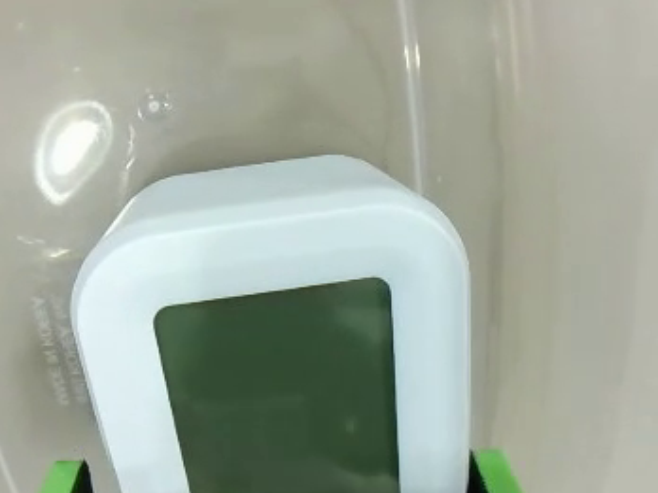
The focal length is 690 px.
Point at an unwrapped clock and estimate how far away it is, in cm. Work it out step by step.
Pixel: (269, 380)
Opposite edges: (101, 428), (467, 428)
Size in pixels = 467 - 101 = 366 px
Actual size ≈ 6.5 cm
Depth = focal length · actual size / size in pixels = 690 · 6.5 / 366 = 12.3 cm
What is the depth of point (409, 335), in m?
0.108
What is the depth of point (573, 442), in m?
0.186
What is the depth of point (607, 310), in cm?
17.2
